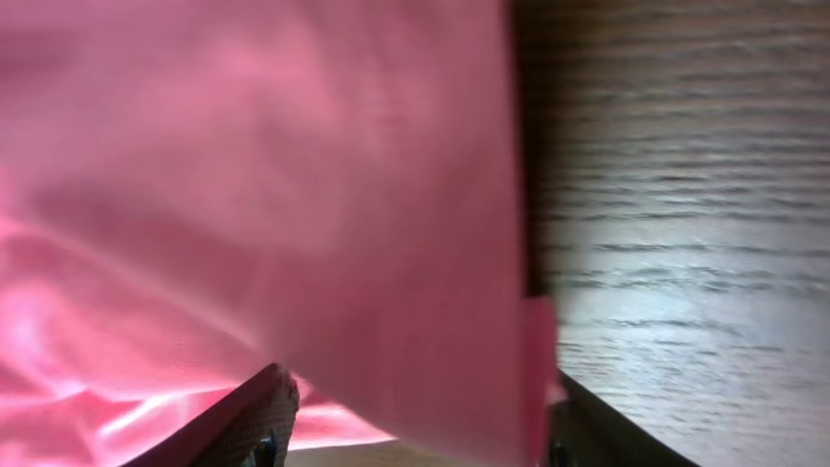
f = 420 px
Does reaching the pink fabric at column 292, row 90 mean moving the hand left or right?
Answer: For the pink fabric at column 292, row 90, it's left.
